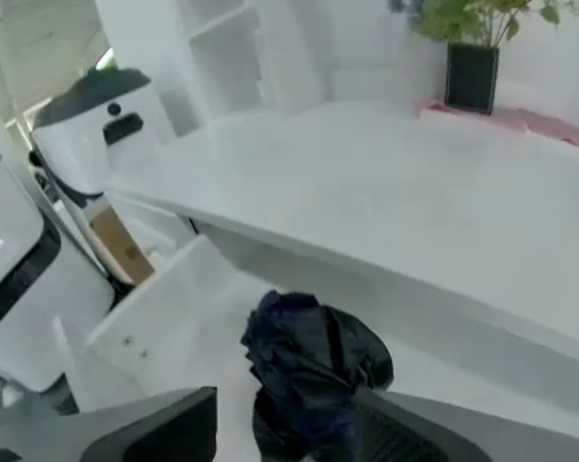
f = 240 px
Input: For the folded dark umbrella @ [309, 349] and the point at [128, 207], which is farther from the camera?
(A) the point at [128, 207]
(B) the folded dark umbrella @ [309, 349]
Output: A
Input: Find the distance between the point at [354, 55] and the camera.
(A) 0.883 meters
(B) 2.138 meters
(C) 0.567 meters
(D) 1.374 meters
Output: C
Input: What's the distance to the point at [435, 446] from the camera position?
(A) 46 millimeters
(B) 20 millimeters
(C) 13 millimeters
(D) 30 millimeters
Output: A
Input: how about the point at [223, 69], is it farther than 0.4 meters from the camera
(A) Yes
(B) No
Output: A
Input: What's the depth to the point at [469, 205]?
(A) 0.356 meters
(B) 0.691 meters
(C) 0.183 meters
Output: C
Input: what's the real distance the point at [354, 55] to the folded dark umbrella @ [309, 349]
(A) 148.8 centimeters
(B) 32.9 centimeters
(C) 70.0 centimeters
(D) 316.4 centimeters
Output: C
